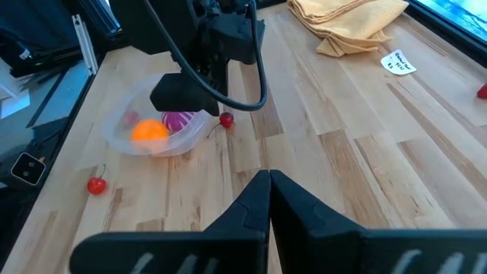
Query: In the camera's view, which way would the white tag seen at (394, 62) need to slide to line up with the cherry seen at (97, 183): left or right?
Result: left
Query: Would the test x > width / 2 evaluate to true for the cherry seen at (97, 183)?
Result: no
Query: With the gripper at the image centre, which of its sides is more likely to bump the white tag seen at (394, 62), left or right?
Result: right
